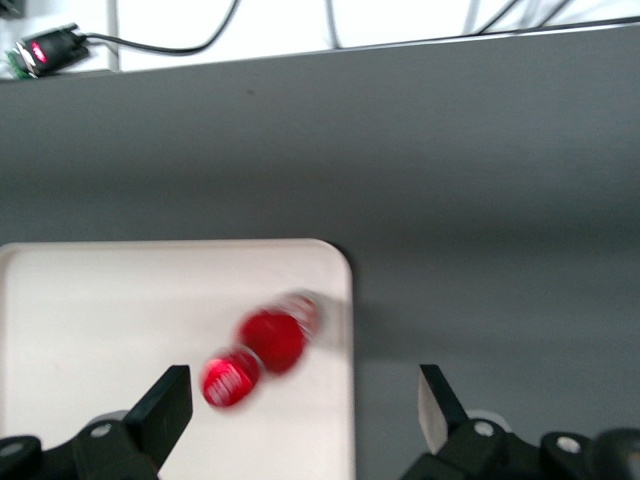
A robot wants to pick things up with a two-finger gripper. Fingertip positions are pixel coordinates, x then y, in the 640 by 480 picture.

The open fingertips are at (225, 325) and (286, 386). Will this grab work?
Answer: Yes

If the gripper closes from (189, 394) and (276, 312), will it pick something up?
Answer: Yes

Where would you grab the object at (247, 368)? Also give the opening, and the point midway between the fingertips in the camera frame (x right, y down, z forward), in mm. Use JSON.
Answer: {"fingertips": [[214, 335], [273, 399]], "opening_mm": 49, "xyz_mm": [-46, 72, 218]}

